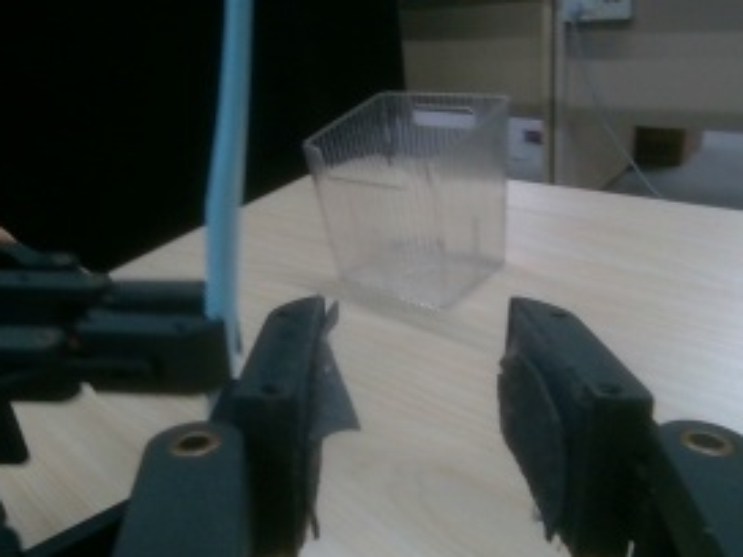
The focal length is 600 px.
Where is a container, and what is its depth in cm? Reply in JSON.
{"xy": [413, 244], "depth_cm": 37.4}
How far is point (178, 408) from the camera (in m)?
0.347
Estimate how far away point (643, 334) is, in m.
0.339
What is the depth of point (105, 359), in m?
0.161
